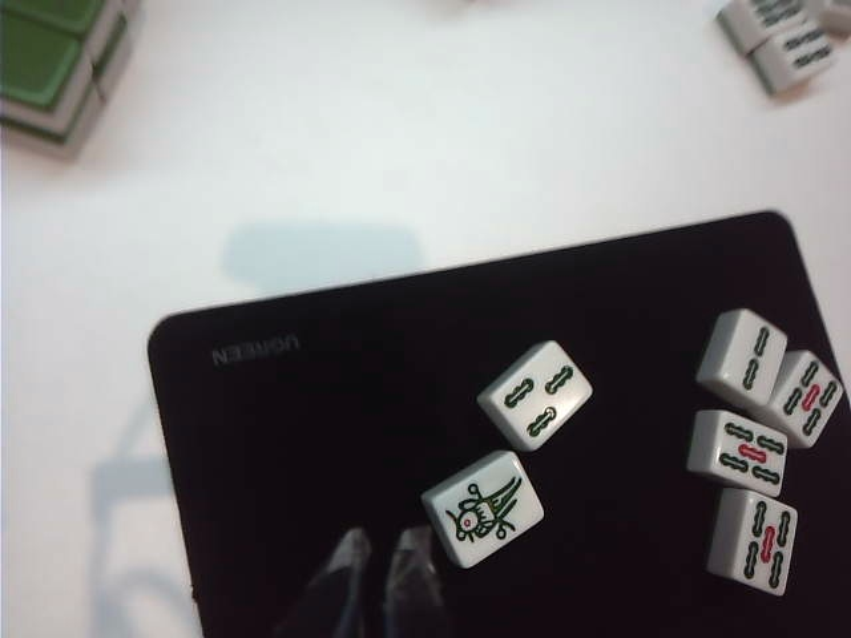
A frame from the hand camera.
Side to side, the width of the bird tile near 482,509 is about 0.045 metres.
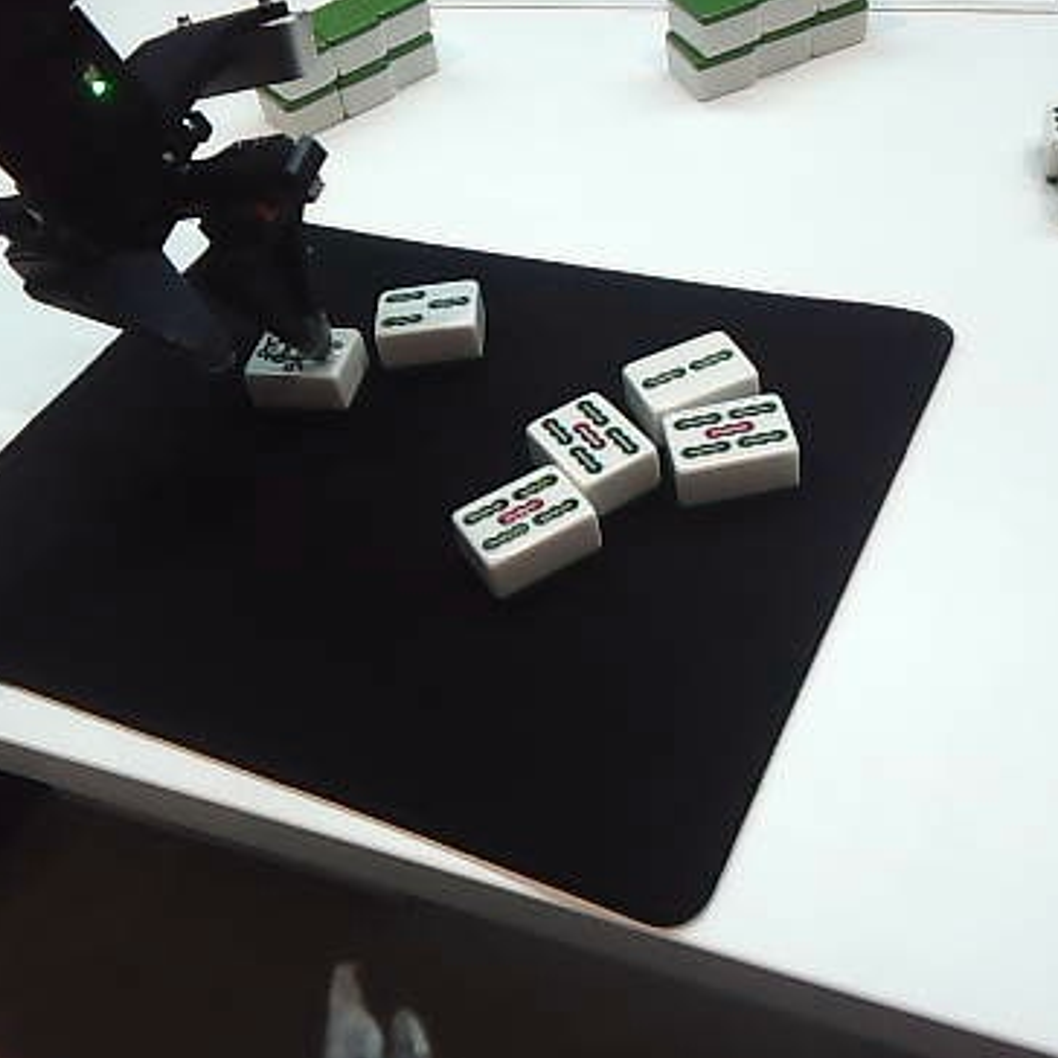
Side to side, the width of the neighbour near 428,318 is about 0.047 metres.
